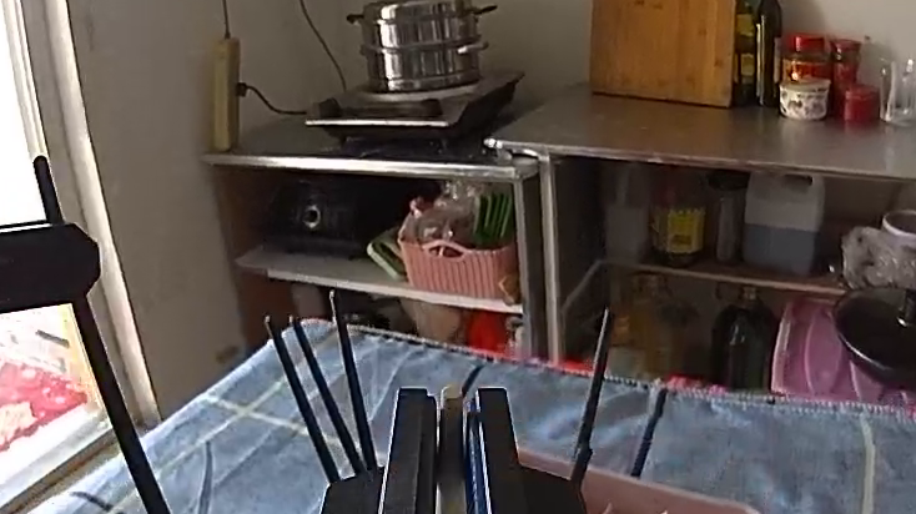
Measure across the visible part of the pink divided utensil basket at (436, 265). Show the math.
Actual size ≈ 22.3 cm
Edge pixels: (405, 270), (519, 272)
Size in the image = √((519 - 405)² + (272 - 270)²) = 114 px
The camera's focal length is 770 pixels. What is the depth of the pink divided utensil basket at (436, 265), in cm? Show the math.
Depth = focal length × actual size / size in the image = 770 × 22.3 / 114 = 150.6 cm
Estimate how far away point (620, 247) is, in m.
1.581
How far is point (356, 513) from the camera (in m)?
0.090
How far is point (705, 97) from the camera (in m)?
1.465
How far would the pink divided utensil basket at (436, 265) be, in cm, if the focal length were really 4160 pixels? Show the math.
Depth = focal length × actual size / size in the image = 4160 × 22.3 / 114 = 813.8 cm
